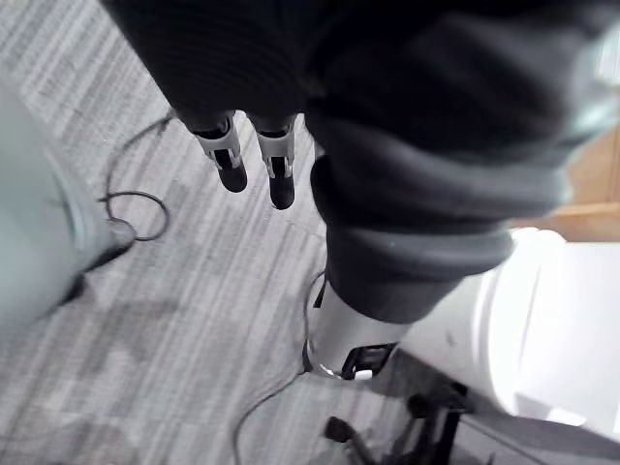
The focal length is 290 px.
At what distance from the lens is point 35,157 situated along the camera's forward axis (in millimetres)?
198

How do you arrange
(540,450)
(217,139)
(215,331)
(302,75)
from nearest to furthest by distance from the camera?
(302,75) < (217,139) < (215,331) < (540,450)

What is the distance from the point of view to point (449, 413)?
1058 mm

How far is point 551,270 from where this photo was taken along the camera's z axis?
1.690ft

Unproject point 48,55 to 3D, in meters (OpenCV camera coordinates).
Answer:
(-0.427, -0.302, 0.464)

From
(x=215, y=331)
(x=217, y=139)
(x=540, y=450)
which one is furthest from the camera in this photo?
(x=540, y=450)

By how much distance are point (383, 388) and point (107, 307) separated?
2.567 feet

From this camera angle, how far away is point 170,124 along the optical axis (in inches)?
22.34

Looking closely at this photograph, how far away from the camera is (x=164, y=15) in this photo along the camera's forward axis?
2.48 inches

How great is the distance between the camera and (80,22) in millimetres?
484

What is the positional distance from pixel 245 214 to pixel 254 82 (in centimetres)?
59.7

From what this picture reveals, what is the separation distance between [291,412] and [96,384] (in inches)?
17.04

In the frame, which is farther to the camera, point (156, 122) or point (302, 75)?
point (156, 122)

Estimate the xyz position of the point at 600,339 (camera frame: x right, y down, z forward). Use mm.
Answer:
(419, 140, 434)

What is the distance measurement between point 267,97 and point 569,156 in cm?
7.5

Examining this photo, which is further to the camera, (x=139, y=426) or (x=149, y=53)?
(x=139, y=426)

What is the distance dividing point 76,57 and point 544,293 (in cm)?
88.5

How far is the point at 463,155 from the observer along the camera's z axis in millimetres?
57

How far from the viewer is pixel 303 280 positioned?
0.746 metres

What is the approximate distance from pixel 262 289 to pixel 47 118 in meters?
0.481

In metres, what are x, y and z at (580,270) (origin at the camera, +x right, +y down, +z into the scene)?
(0.431, 0.043, 0.482)

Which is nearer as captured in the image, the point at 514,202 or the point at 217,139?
the point at 514,202

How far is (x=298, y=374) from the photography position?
0.757 m
